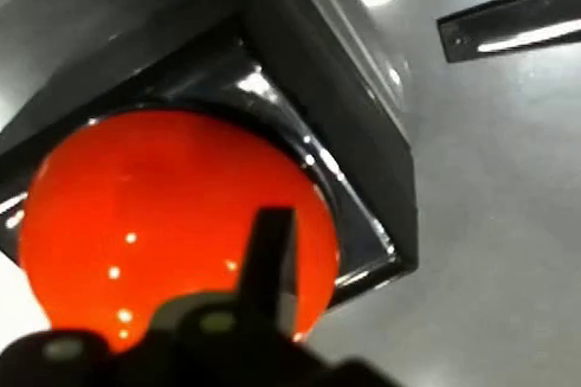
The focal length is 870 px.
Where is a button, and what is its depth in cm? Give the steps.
Position in the image: (149, 200)
Edges: (19, 240), (331, 214)
Size in the image = √((331 - 19)² + (240 - 214)²) = 313 px
True size ≈ 8.4 cm
Depth = focal length × true size / size in the image = 870 × 8.4 / 313 = 23.3 cm
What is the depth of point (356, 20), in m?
0.301
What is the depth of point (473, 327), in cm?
36.3
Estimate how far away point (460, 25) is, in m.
0.298
